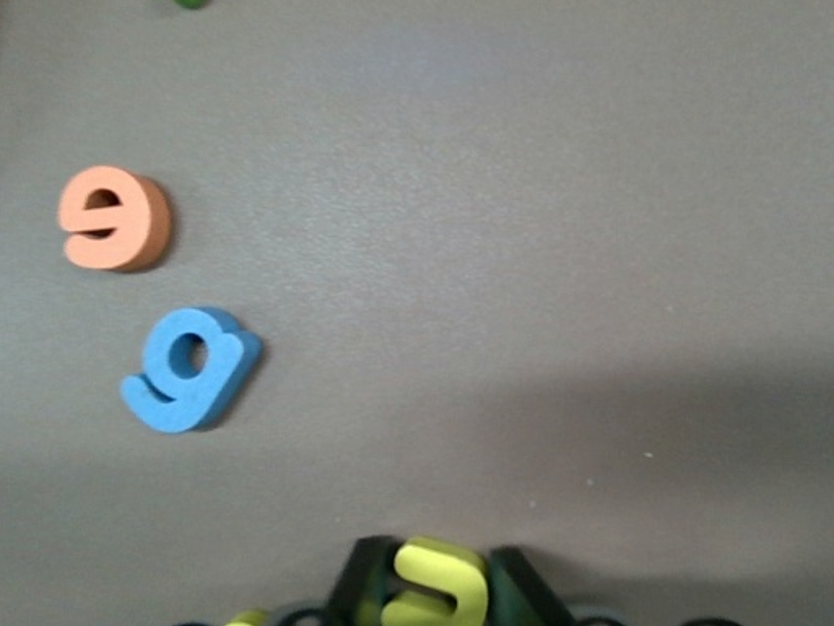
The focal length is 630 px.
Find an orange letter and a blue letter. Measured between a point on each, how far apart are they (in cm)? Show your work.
Orange letter: at (112, 218), depth: about 15.7 cm
Blue letter: at (189, 369), depth: about 16.2 cm
Difference across the image: about 4.2 cm
Depth difference = 16.2 - 15.7 = 0.5 cm
Total distance = sqrt(difference across the image^2 + depth difference^2) = sqrt(4.2^2 + 0.5^2) = 4.2 cm
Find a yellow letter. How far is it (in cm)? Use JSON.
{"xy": [467, 594], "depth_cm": 14.9}
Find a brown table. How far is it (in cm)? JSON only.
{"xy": [649, 202], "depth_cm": 14.6}
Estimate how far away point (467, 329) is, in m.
0.15
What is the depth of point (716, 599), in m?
0.15
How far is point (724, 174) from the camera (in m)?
0.14
